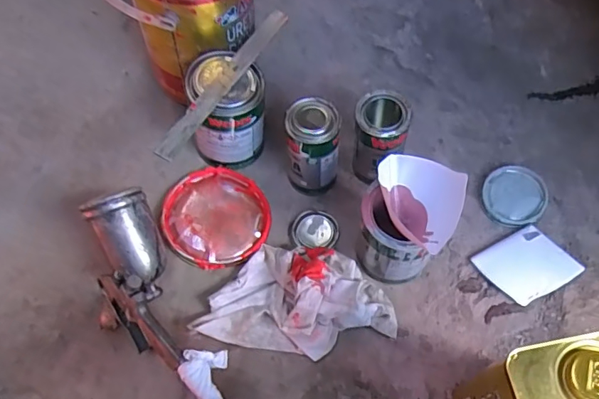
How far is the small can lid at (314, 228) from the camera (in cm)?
72.3
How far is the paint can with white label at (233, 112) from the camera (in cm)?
69.9
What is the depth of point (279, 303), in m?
0.62
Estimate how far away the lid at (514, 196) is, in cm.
72.6
